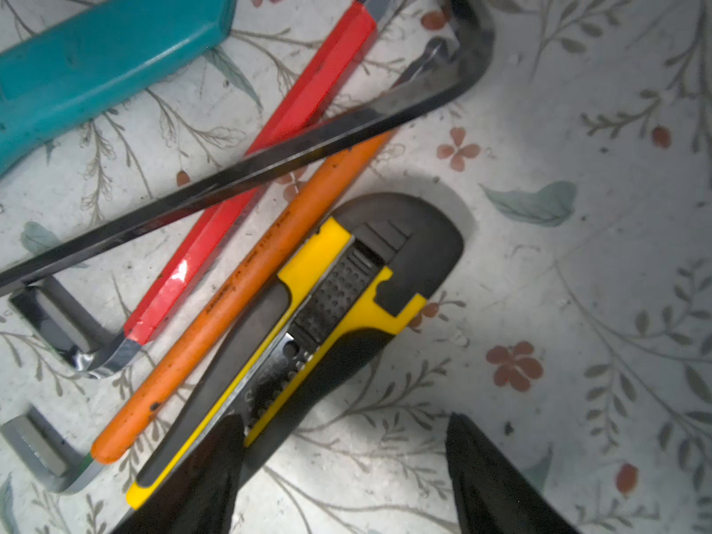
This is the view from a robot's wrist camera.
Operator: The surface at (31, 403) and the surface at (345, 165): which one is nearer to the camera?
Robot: surface at (345, 165)
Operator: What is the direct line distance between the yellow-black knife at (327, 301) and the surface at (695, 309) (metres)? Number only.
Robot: 0.111
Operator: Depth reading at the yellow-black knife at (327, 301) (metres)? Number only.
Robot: 0.087
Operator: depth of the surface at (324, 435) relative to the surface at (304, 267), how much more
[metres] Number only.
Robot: 0.022
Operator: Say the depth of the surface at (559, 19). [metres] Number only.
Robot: 0.091
